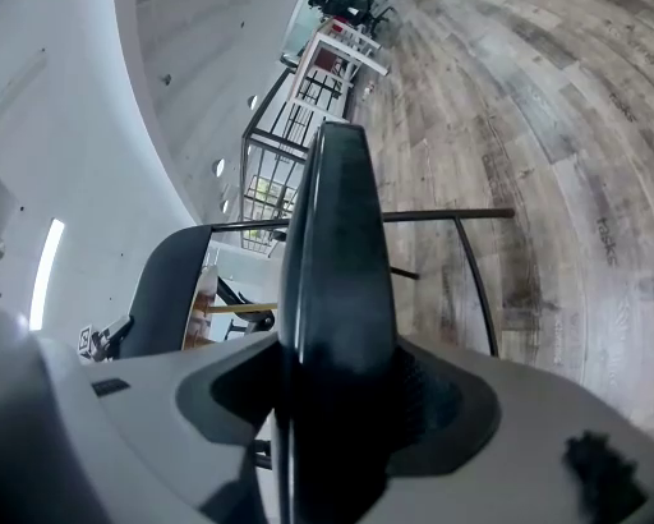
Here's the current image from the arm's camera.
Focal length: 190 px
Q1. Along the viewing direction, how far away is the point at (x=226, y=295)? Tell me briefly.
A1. Seen from the camera, the point at (x=226, y=295) lies at a depth of 149.3 cm.

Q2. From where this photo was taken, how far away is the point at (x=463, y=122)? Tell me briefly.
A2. The range from the camera to the point at (x=463, y=122) is 51.7 cm.

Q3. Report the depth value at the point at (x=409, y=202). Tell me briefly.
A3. The distance between the lens and the point at (x=409, y=202) is 76.3 cm.

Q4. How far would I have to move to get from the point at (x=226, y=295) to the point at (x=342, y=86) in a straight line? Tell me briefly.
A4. The estimated distance from the point at (x=342, y=86) to the point at (x=226, y=295) is 319.4 cm.

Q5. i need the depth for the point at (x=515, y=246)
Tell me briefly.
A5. From the lens, the point at (x=515, y=246) is about 35.8 cm away.

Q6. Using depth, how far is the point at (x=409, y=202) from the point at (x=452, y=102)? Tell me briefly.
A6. From the point at (x=409, y=202) to the point at (x=452, y=102) it is 50.0 cm.

